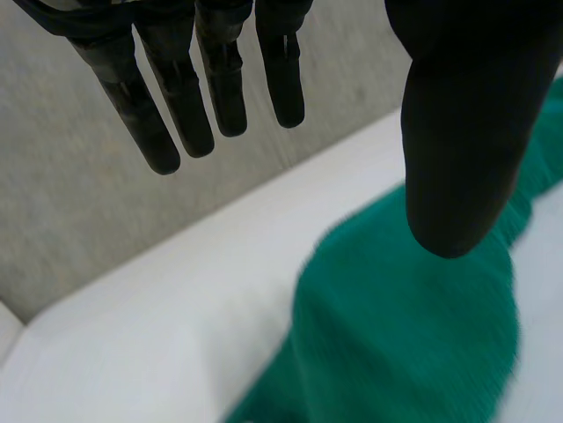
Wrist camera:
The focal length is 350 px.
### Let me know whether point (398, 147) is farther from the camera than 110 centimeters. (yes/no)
No.

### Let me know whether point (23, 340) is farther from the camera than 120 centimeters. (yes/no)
No.

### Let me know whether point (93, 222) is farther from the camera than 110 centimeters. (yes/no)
No.

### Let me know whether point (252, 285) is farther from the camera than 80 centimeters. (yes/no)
No.

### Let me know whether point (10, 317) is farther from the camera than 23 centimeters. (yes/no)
Yes.

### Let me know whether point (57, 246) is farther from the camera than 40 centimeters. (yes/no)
Yes.

